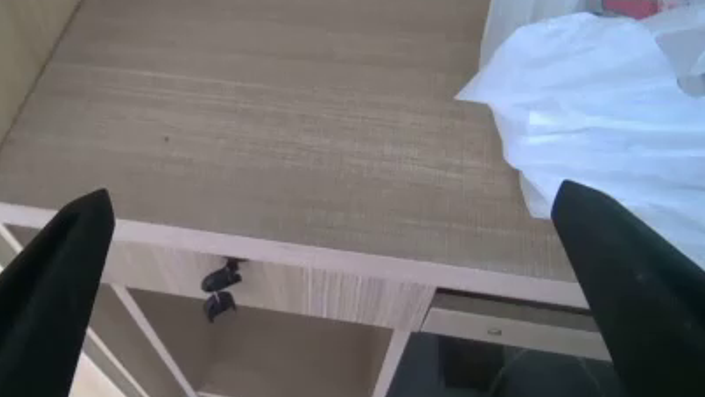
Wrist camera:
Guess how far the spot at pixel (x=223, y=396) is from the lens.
roughly 806 millimeters
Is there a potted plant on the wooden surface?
No, there is no potted plant on it.
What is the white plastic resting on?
The wood-grain surface
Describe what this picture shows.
Two black gripper fingers reach over a wood-grain furniture top with white plastic on the right, and below its front edge are a drawer with keys hanging from it and open compartments.
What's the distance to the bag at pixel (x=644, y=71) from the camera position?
roughly 279 millimeters
